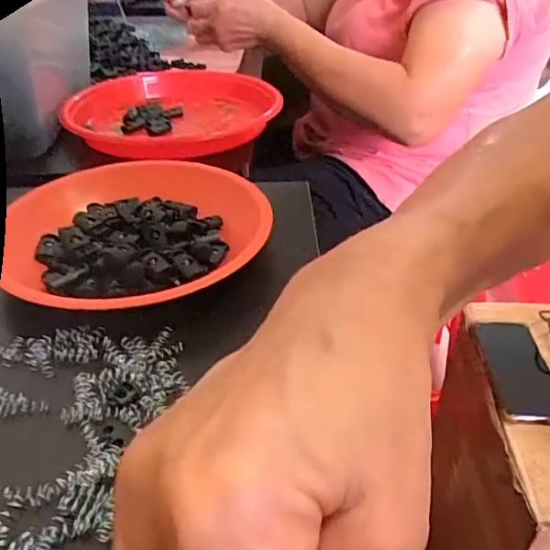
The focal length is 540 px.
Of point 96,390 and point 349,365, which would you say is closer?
point 349,365

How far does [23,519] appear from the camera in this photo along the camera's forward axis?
0.22 metres

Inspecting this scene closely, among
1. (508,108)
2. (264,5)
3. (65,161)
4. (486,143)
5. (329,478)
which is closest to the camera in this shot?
(329,478)

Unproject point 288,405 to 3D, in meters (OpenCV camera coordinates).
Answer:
(0.003, 0.029, 0.120)

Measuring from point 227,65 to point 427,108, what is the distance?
1.157ft

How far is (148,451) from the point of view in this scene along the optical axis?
0.415 feet

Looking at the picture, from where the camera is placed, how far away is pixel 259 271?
0.47 meters

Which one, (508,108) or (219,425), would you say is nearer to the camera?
(219,425)

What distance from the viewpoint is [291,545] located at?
11.0 cm

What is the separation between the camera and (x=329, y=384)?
12.6 cm

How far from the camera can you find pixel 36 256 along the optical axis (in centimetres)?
38.5

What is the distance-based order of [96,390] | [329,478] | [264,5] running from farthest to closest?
[264,5], [96,390], [329,478]

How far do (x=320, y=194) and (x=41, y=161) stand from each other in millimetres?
408

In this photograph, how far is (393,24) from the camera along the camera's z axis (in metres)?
0.79

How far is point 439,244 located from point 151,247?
0.794 feet

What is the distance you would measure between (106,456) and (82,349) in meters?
0.08

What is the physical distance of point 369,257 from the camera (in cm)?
16.4

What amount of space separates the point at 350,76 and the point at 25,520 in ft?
2.02

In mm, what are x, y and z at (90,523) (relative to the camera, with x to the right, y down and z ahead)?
(-77, 104, 224)

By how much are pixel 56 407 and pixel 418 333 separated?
207 millimetres

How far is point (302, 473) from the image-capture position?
11.2cm

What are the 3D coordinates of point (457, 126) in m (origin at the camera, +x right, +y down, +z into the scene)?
(0.273, -0.223, 0.803)

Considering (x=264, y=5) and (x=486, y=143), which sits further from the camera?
(x=264, y=5)
